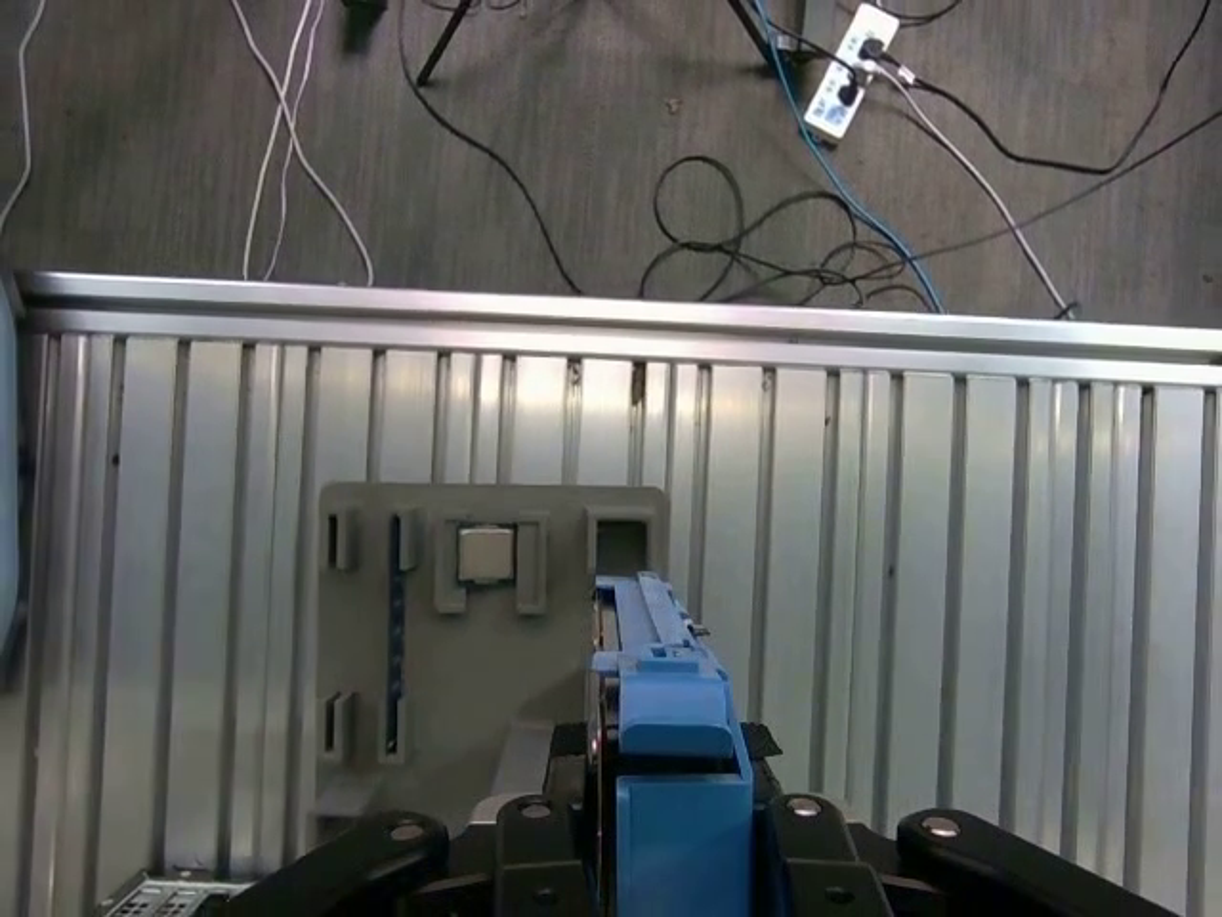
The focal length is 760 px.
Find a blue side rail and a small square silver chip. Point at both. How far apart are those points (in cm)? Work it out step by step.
Blue side rail: pixel (674, 768), depth: about 12.3 cm
Small square silver chip: pixel (482, 554), depth: about 44.4 cm
Difference across the image: about 8.4 cm
Depth difference = 44.4 - 12.3 = 32.1 cm
Total distance = sqrt(difference across the image^2 + depth difference^2) = sqrt(8.4^2 + 32.1^2) = 33.2 cm
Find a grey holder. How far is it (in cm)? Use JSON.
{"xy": [487, 633], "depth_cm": 45.2}
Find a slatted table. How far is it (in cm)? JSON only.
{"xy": [955, 575], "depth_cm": 46.8}
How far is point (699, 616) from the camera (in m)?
0.466
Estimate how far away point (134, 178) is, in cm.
131.2
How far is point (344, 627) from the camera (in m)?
0.451
